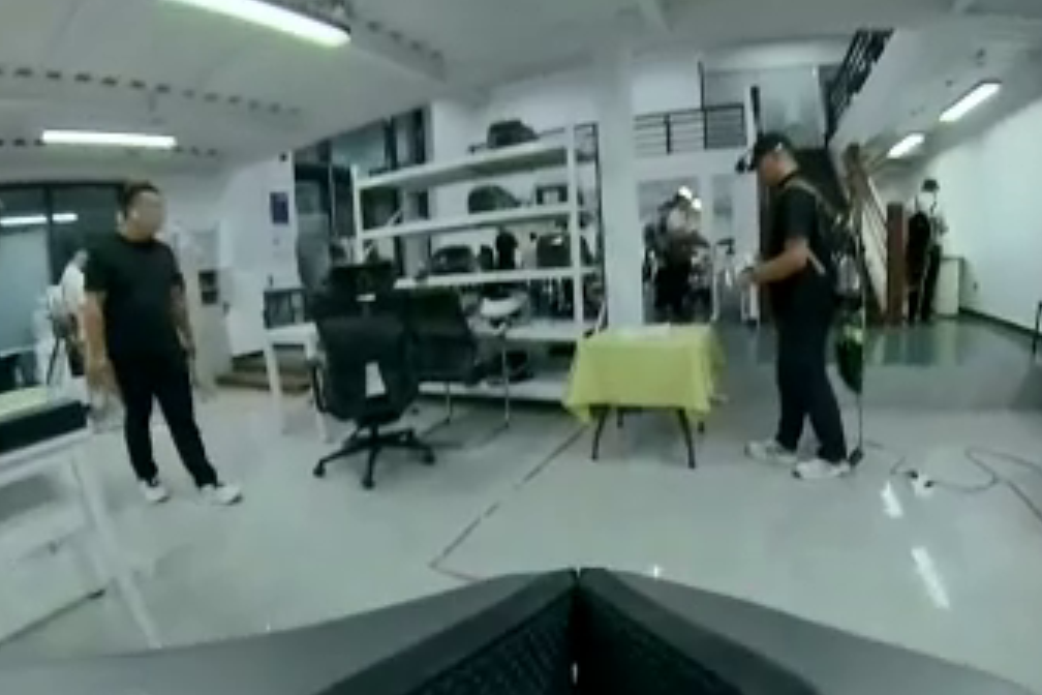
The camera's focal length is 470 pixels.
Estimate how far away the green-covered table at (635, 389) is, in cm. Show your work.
Real span ≈ 75.5 cm
Endpoints: (570, 383), (712, 397)
Span in pixels = √((712 − 570)² + (397 − 383)²) = 143 px
Distance = focal length × real span ÷ span in pixels = 470 × 75.5 ÷ 143 = 248.1 cm
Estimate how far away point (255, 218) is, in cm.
614.9
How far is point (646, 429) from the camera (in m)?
3.076
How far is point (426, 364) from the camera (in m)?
2.951
